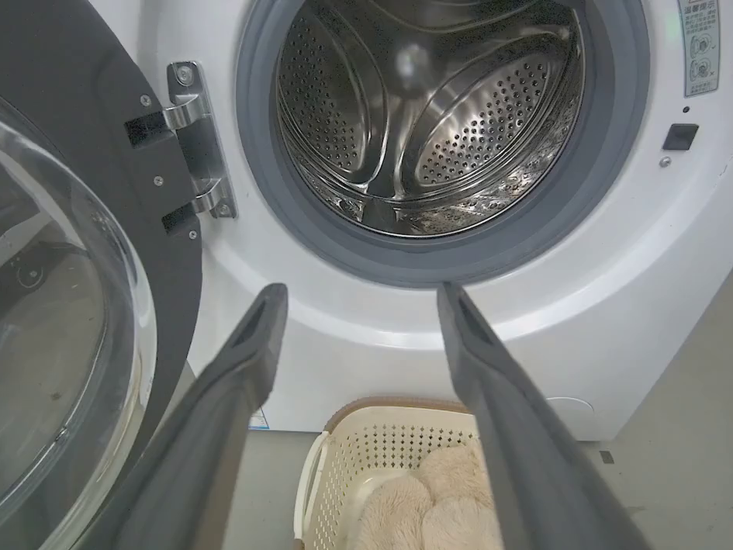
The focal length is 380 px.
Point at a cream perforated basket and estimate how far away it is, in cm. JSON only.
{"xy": [381, 435], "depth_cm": 52.5}
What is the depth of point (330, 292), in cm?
43.9
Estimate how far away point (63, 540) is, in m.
0.21
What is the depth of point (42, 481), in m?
0.26
